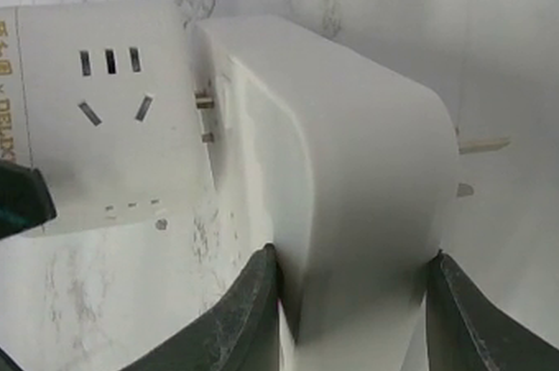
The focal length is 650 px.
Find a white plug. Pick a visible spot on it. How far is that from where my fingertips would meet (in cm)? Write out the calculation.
Where the fingertips would meet: pixel (360, 268), depth: about 14.9 cm
White plug: pixel (78, 91), depth: about 17.0 cm
Ahead = object depth - fingertip depth = 17.0 - 14.9 = 2.1 cm
Right of the fingertips: about -7.5 cm
Down from the fingertips: about -4.4 cm
Straight-line distance = sqrt(ahead^2 + right^2 + down^2) = sqrt(2.1^2 + (-7.5)^2 + (-4.4)^2) = 8.9 cm
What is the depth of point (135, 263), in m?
0.323
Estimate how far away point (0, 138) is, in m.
0.162
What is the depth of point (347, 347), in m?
0.143
